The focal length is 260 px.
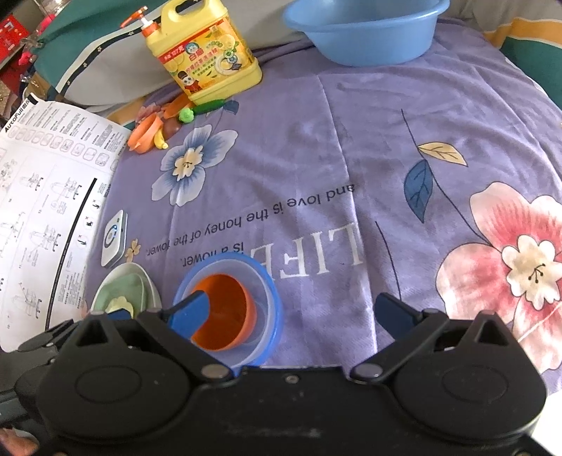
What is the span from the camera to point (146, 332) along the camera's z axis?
0.072 metres

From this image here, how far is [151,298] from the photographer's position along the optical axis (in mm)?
256

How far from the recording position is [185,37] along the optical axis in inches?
12.32

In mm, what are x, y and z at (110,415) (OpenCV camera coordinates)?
(-36, 37, 33)

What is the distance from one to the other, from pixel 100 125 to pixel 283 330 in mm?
758

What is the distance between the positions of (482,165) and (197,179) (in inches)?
13.93

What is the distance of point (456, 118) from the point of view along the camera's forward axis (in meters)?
0.229

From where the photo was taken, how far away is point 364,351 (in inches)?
6.87

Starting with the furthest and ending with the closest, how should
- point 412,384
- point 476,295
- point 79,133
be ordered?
point 79,133 → point 476,295 → point 412,384

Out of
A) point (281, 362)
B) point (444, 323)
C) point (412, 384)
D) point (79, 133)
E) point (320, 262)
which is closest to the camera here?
point (412, 384)

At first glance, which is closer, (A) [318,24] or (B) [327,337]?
(B) [327,337]

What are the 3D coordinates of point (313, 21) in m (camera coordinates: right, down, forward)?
(0.042, -0.388, 0.363)

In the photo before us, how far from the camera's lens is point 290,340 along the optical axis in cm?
20.2

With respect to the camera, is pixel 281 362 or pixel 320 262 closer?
pixel 281 362

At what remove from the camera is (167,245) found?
315 millimetres

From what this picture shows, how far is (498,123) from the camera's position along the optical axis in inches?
8.10

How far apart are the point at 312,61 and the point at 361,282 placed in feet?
1.280

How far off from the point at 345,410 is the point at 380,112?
30.9 centimetres

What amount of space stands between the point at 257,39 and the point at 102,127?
0.505 metres

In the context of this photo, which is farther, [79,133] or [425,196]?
[79,133]

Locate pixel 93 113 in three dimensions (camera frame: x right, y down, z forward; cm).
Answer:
(-59.1, -35.6, 55.3)

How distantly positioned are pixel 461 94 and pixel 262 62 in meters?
0.382

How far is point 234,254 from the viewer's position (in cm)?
20.9
